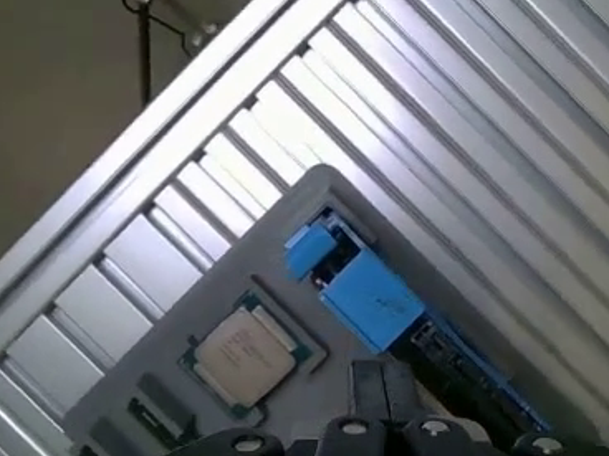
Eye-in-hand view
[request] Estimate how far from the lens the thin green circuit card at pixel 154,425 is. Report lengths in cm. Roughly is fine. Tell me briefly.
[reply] Close to 33 cm.
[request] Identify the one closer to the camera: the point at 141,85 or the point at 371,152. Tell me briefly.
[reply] The closer one is the point at 371,152.
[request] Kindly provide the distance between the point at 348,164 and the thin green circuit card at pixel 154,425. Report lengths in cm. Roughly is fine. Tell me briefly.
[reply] It comes to 17 cm.
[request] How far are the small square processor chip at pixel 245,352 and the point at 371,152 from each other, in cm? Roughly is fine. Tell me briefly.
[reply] Best guess: 12 cm.
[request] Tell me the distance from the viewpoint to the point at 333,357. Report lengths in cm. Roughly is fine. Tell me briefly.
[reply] About 35 cm.
